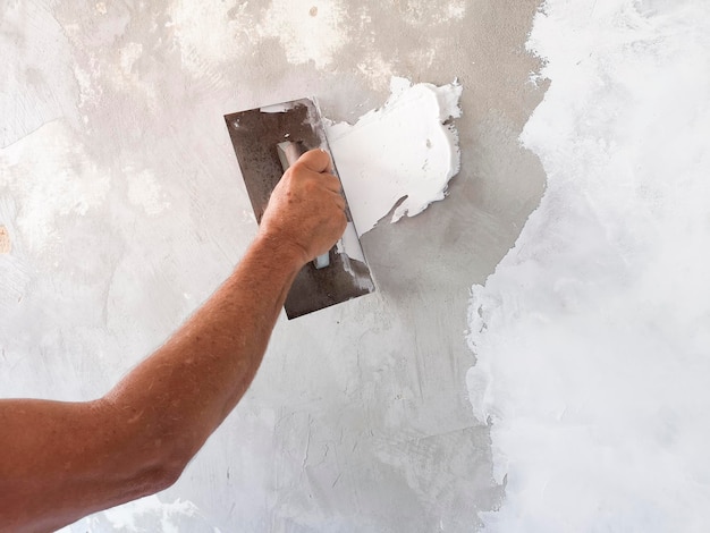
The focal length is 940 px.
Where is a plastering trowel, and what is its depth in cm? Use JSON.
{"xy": [263, 174], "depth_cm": 120.7}
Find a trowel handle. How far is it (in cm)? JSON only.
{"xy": [287, 161], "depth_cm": 120.1}
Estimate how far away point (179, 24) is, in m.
1.259
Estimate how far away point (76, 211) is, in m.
1.312
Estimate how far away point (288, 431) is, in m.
1.274
